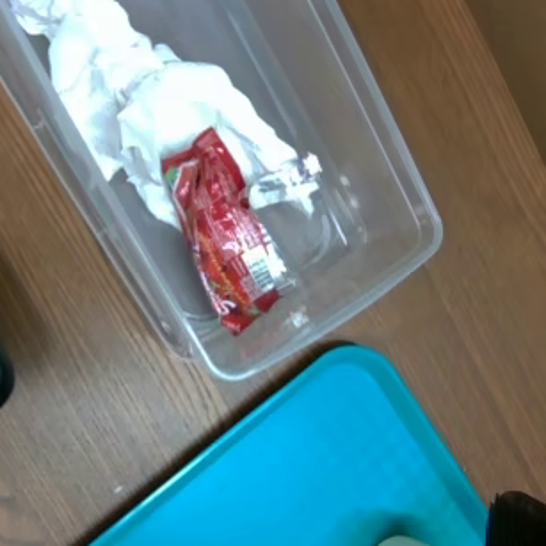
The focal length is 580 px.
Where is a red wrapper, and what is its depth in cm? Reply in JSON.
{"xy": [240, 265], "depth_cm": 41.2}
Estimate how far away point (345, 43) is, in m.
0.363
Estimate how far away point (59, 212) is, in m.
0.408
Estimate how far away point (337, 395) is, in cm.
46.7
